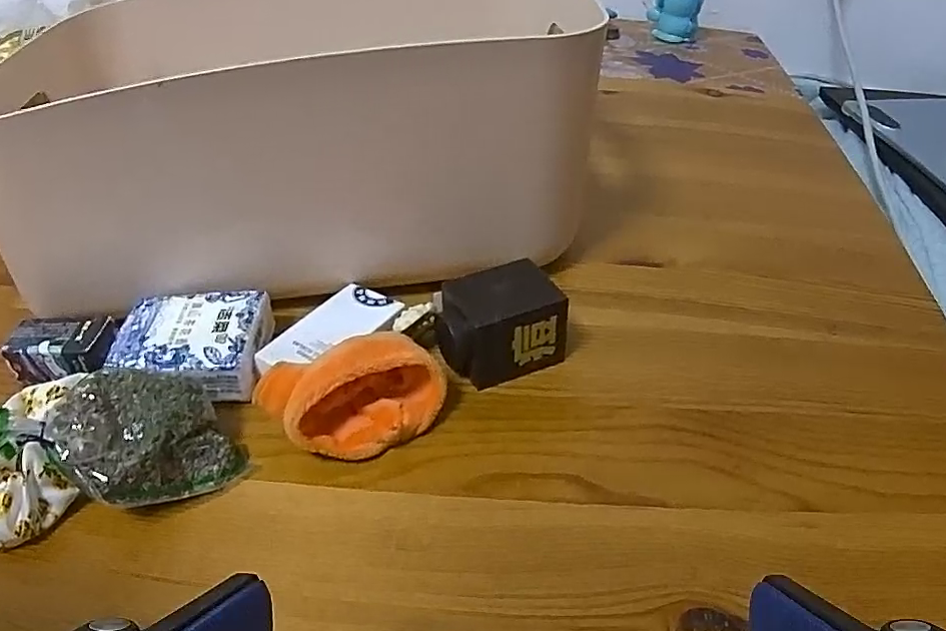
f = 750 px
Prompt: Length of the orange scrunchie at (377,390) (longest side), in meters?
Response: 0.061

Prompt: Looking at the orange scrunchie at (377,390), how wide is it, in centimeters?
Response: 4.1

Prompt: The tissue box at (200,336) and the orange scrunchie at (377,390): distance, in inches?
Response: 3.1

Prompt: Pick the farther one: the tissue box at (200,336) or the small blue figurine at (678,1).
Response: small blue figurine

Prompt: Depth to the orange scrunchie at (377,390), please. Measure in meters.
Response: 0.267

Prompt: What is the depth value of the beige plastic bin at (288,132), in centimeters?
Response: 25.6

